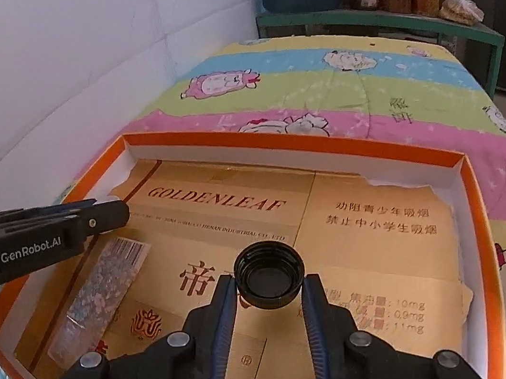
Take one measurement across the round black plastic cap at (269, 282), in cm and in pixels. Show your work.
Real size ~ 3.1 cm
Edge pixels: (269, 240), (269, 310)
Apparent size = 310 - 240 = 70 px
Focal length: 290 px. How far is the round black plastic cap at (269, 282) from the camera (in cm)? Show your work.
Depth = focal length * real size / apparent size = 290 * 3.1 / 70 = 12.8 cm
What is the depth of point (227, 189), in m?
0.224
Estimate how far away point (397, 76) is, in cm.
36.0
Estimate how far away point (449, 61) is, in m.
0.413
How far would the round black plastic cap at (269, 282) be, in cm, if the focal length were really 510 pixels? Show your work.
Depth = focal length * real size / apparent size = 510 * 3.1 / 70 = 22.6 cm
